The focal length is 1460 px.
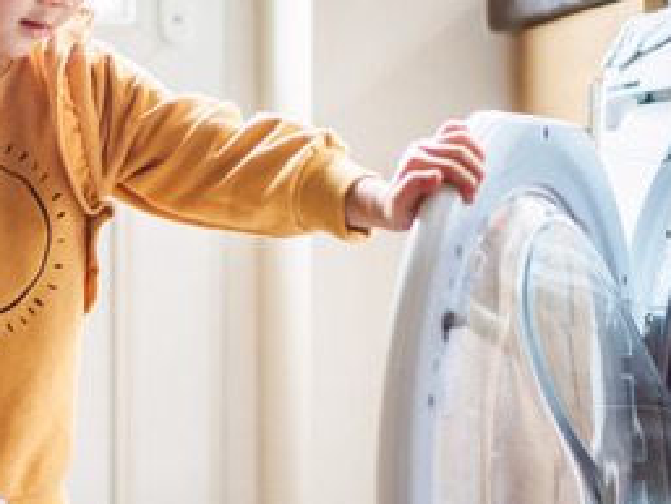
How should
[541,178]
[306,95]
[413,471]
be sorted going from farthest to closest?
[306,95], [541,178], [413,471]

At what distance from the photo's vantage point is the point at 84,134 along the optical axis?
3.82 ft

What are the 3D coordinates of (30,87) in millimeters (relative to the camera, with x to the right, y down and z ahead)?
(-249, -134, 1169)

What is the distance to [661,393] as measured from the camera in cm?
110

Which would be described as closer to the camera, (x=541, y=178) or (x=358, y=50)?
(x=541, y=178)

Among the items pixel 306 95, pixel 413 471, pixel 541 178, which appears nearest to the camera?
pixel 413 471

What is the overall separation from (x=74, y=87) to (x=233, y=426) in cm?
75

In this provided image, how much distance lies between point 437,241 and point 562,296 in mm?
221

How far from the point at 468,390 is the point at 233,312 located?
0.95 metres

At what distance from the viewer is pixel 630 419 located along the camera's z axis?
105 centimetres

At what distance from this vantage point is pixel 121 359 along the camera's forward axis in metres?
1.77

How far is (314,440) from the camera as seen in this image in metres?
1.64

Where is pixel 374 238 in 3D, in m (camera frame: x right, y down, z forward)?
(0.04, -0.01, 1.63)

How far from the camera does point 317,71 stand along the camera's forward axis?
165 cm

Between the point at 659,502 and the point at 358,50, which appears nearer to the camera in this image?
the point at 659,502

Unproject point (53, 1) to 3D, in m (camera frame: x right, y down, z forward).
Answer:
(-0.21, -0.19, 1.08)

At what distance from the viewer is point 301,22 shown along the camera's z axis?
167cm

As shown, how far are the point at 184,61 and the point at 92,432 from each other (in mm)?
469

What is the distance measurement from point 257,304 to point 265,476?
0.70 feet

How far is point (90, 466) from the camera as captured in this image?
1772mm

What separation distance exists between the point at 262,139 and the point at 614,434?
338 mm

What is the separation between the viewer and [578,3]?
148 cm
